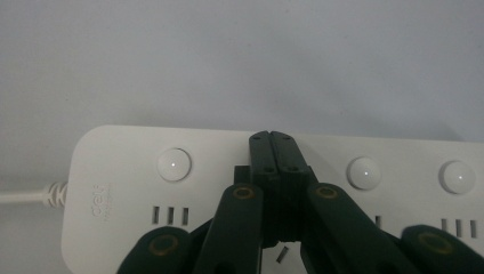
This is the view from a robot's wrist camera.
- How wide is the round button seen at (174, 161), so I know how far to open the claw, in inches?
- 0.6 in
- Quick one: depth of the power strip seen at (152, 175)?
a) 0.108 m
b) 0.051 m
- a
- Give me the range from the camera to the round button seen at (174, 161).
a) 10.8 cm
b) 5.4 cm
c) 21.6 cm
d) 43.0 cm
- a
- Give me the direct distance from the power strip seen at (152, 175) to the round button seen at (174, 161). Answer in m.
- 0.011 m
